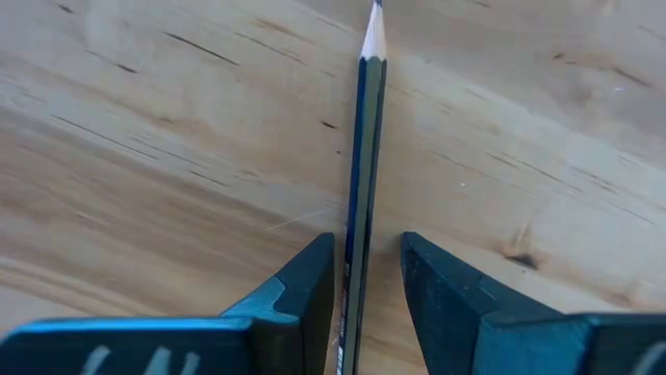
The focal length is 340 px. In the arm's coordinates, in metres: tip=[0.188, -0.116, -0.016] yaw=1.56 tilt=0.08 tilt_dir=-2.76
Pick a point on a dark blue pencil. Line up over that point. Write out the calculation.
Dark blue pencil: pixel (360, 178)
Going straight down, the gripper lands at: (373, 245)
Gap right in the image ≈ -0.005 m
Gap up in the image ≈ 0.023 m
Image right, in the arm's axes = (cos(yaw), sin(yaw)) = (cos(1.56), sin(1.56)) = (0.011, 1.000)
Image up, in the arm's axes = (-sin(yaw), cos(yaw)) = (-1.000, 0.011)
Move = gap right × image right + gap up × image up = -0.005 × (0.011, 1.000) + 0.023 × (-1.000, 0.011) = (-0.023, -0.005) m
New position = tip + move = (0.188, -0.116) + (-0.023, -0.005) = (0.165, -0.121) m
Length of the move = √((-0.023)² + (-0.005)²) = 0.024 m
Already lined up (within 0.02 m)? 0.024 ≥ 0.02, so no
